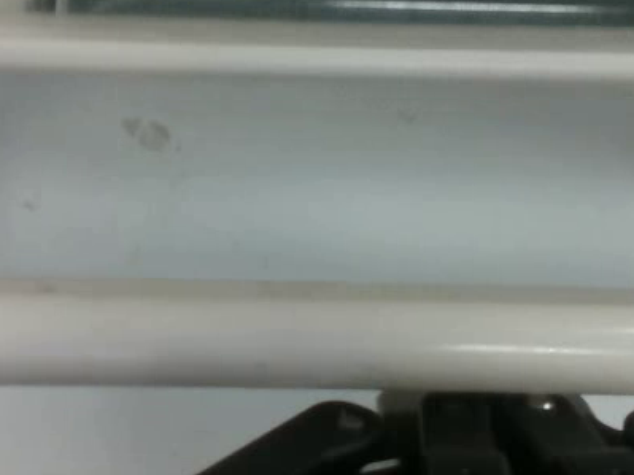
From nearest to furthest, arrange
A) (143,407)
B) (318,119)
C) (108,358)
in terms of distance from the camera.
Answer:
1. (108,358)
2. (143,407)
3. (318,119)

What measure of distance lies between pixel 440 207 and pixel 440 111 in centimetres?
4.6

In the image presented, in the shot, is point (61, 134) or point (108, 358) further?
point (61, 134)

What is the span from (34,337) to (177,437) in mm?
181

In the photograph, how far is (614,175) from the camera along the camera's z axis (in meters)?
0.37

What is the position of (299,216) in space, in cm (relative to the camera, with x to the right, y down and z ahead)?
(-0.6, -0.8, 35.1)

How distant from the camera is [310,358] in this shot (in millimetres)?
135

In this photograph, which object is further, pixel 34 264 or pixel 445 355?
pixel 34 264

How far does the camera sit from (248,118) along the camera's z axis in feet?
1.23

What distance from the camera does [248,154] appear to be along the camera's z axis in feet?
1.20

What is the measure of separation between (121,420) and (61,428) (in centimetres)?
1.9

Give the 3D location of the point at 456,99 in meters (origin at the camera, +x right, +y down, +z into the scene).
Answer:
(0.056, -0.056, 0.385)

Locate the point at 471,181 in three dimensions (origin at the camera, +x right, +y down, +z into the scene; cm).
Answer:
(5.8, -2.1, 36.2)

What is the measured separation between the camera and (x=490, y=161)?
14.49 inches

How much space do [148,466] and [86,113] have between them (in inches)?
5.69

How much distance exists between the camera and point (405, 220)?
35.2 centimetres

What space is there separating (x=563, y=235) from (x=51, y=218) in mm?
185

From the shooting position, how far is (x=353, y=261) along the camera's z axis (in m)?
0.34

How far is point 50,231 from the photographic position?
34.4 cm

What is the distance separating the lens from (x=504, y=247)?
1.138 ft

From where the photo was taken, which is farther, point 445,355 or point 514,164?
point 514,164

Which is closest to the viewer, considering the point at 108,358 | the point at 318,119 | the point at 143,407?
the point at 108,358

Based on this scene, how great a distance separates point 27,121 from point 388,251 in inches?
5.83
